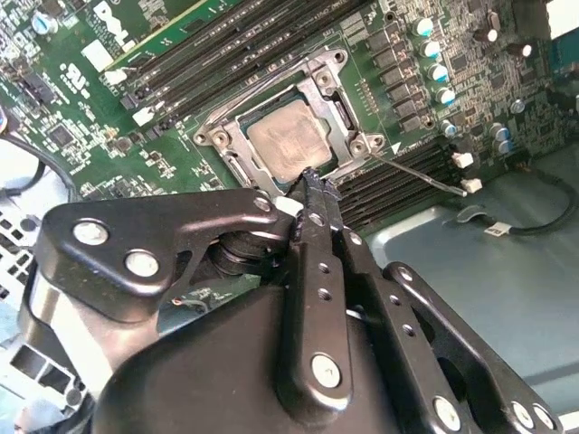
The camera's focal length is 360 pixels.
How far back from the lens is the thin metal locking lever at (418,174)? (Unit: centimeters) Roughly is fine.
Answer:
approximately 23 centimeters
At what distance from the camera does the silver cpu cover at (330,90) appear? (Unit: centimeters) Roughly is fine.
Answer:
approximately 20 centimeters
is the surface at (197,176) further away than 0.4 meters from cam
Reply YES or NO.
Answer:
NO
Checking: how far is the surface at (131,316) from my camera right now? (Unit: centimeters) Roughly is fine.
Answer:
approximately 7 centimeters
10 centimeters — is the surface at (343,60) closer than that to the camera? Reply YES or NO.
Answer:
NO
